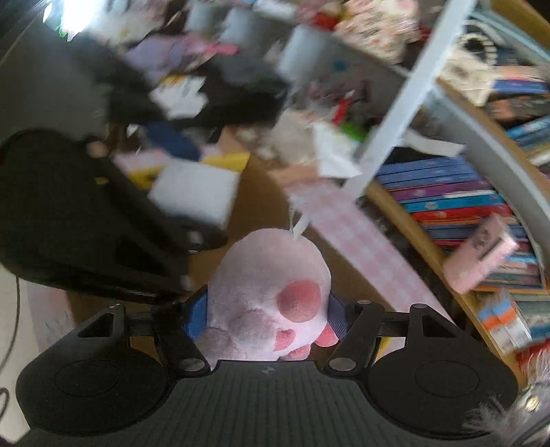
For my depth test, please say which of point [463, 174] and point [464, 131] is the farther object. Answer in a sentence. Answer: I think point [464, 131].
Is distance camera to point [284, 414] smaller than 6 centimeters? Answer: Yes.
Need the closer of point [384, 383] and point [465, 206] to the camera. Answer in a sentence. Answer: The closer one is point [384, 383].
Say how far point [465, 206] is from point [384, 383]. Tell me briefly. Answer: Roughly 54.6 centimeters in a straight line.
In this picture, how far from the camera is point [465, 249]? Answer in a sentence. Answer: It's roughly 38.4 centimeters from the lens.
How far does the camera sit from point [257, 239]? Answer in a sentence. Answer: Its depth is about 12.3 centimeters.
